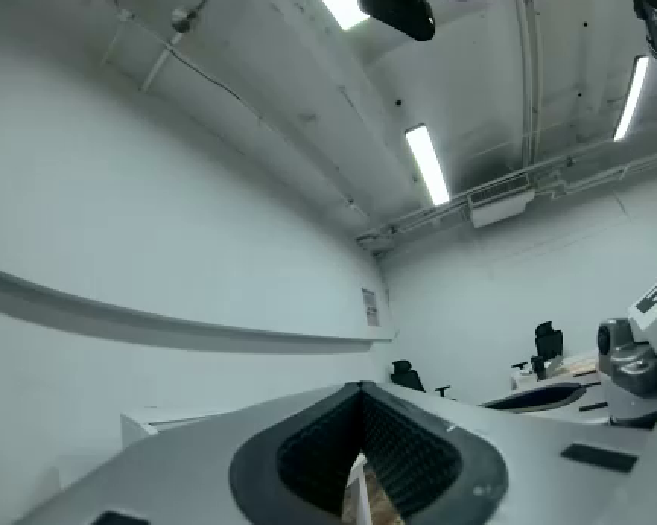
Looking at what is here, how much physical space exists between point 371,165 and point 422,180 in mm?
618

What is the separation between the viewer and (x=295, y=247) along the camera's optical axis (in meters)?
2.167

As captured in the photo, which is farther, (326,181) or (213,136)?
(326,181)

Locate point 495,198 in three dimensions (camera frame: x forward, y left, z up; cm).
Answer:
(245.4, -210.3, 85.7)

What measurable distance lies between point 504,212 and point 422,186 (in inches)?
51.06

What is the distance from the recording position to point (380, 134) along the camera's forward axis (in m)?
2.065

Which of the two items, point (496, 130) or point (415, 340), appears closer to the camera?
point (496, 130)

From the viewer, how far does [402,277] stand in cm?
357.6

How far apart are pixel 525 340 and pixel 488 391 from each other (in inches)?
34.58

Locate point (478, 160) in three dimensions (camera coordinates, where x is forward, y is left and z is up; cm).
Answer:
(245.0, -187.1, 134.0)

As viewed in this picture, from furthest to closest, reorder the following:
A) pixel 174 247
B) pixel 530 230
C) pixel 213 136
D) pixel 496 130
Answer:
pixel 530 230
pixel 496 130
pixel 213 136
pixel 174 247

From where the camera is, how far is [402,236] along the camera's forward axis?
3.552 metres

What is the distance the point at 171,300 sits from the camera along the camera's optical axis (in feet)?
3.618

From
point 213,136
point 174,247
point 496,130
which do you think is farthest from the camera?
point 496,130

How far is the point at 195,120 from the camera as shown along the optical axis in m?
1.596

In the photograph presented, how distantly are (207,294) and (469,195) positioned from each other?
3.032 meters

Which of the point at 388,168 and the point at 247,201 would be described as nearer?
the point at 247,201

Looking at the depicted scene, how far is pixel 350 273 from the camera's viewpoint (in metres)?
2.892

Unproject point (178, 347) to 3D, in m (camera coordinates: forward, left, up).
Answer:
(1.137, 0.848, -0.461)

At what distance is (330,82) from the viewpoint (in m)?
1.654

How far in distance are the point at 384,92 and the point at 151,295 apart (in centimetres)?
229.3

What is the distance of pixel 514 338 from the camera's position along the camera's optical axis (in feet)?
7.931

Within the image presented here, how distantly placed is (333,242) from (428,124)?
1.705 meters
